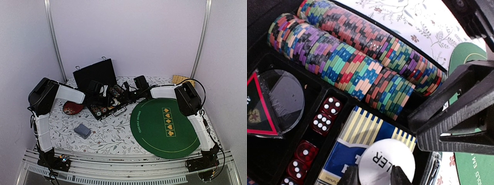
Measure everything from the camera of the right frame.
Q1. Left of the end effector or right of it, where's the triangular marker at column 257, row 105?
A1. Going by the photo, left.

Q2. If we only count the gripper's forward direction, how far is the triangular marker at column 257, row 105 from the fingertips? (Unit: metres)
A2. Approximately 0.015 metres.

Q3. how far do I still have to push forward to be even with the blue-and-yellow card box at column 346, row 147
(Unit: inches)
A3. 0.6 inches or so.

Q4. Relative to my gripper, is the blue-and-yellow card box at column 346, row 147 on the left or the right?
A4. left

